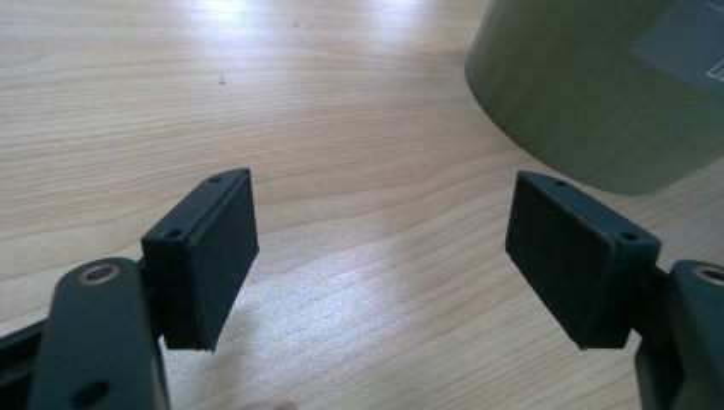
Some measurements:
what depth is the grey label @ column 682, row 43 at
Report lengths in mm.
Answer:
150
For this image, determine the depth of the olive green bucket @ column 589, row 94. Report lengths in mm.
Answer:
183
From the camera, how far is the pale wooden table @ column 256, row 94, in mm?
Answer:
192
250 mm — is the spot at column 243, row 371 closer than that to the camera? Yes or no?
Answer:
Yes.
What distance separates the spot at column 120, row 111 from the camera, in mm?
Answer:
163
